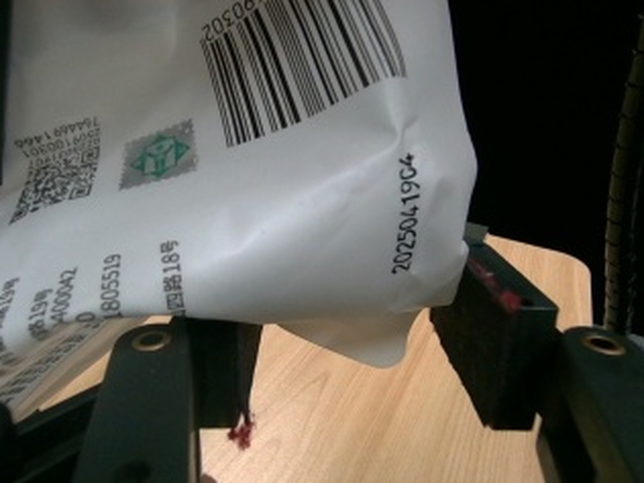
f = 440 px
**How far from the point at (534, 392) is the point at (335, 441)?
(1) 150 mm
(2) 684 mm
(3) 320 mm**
1

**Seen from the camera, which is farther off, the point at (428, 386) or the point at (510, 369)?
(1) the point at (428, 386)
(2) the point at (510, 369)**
1

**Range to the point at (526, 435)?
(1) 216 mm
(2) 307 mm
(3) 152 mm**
1

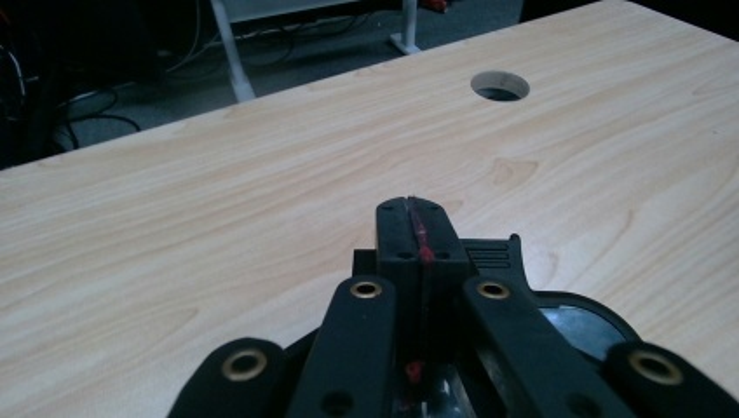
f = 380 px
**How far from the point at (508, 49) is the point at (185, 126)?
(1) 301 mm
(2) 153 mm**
1

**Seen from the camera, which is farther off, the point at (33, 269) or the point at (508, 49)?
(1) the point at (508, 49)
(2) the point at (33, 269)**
1

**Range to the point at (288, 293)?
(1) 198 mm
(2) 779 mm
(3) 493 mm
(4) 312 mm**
1

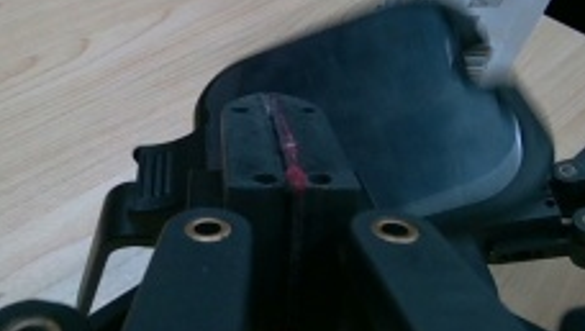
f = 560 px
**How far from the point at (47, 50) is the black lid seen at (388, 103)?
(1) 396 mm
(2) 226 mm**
2

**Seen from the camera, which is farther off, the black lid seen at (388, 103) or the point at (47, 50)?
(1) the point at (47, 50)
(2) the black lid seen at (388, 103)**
1

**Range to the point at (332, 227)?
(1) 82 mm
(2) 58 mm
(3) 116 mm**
1

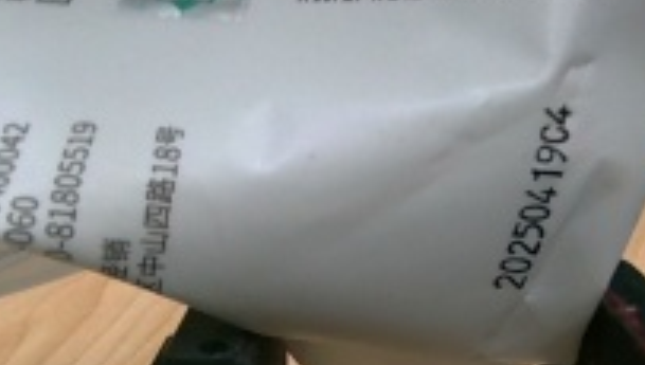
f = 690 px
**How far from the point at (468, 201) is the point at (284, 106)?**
20 mm

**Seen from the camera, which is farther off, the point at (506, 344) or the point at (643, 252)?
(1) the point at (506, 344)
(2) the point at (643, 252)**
2

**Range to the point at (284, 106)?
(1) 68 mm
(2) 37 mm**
1

